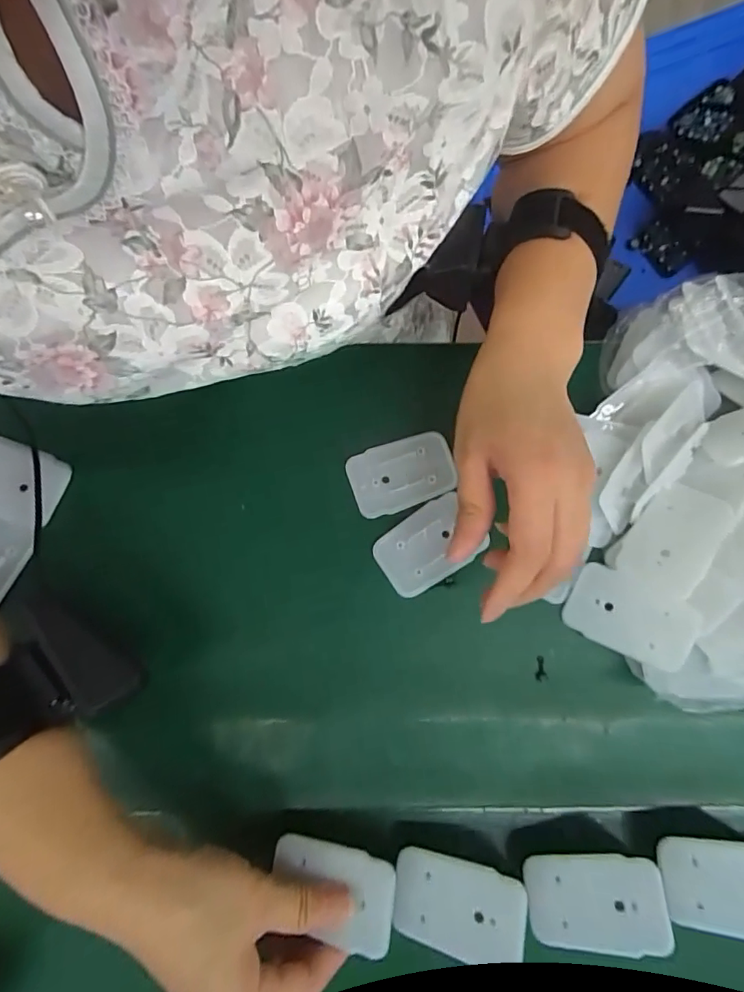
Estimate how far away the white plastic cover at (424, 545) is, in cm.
32.0
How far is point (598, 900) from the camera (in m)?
0.258
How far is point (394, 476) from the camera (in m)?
0.330
